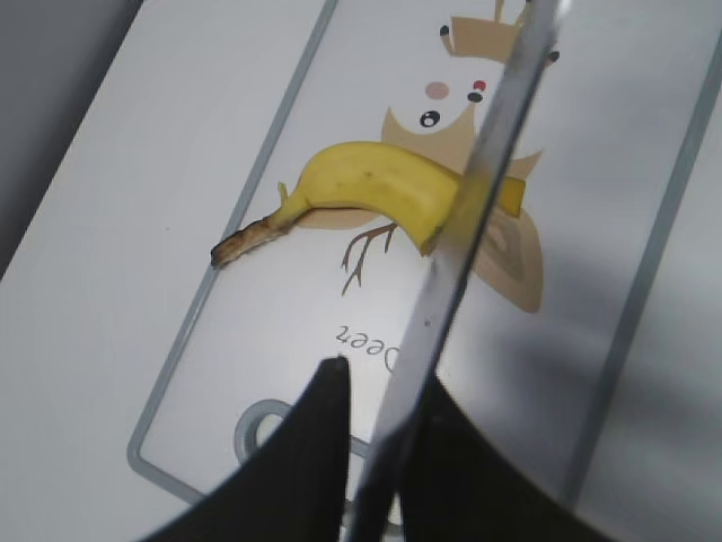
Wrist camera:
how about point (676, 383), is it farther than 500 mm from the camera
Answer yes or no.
no

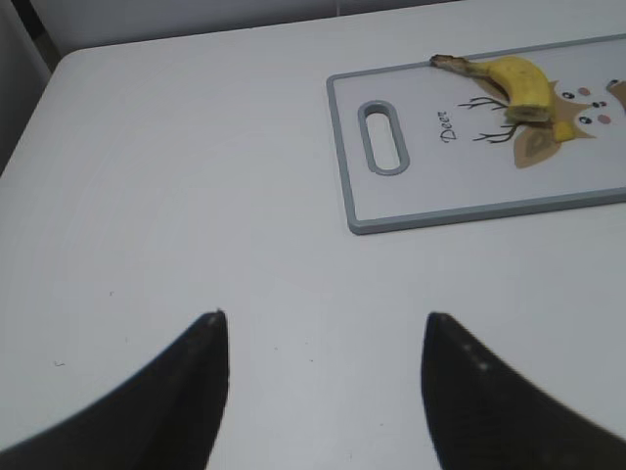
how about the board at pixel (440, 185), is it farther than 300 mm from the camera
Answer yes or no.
yes

